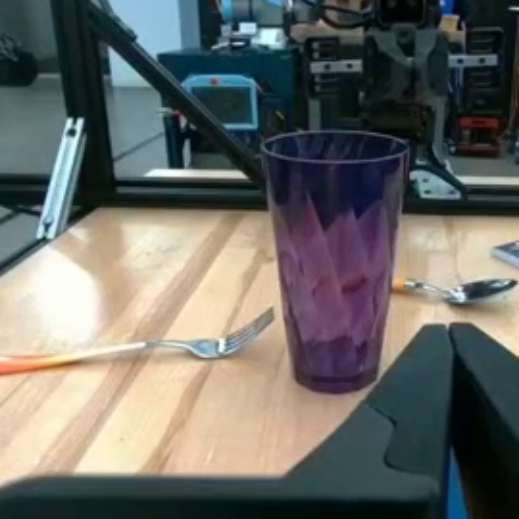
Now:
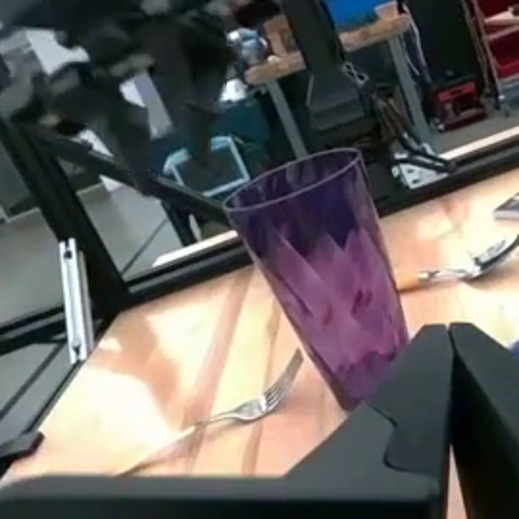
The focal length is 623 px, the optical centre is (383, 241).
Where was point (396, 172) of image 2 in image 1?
[414, 176]
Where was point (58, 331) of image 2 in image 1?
[27, 201]
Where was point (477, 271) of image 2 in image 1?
[462, 299]
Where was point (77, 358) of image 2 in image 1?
[44, 235]
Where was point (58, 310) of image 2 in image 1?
[40, 182]
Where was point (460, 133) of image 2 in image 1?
[470, 162]
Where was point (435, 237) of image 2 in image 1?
[428, 250]
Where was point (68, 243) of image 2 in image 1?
[76, 121]
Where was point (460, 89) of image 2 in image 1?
[483, 121]
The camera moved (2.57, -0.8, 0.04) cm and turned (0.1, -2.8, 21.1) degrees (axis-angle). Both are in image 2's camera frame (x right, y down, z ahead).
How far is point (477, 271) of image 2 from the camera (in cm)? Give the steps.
Match in image 1: (462, 299)
Lens distortion: small
Corrected for the turn = (462, 299) rotated by (-0.1, 2.8, -21.1) degrees = (508, 262)
Shift in x = 508 - 477 = 31 px
Pixels from centre = 508 - 383 = 125 px
Depth = (focal length × move right - pixels from centre × move ahead) / shift = (623 × 2.57 - 125 × 0.04) / 31 = (1601.11 - 5) / 31 = 1596.11 / 31 = 51.5 cm
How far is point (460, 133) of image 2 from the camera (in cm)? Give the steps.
Match in image 1: (470, 162)
Lens distortion: small
Corrected for the turn = (470, 162) rotated by (-0.1, 2.8, -21.1) degrees = (466, 131)
Shift in x = 466 - 460 = 6 px, too small to triangulate
Estimated depth ≈ 396.6 cm
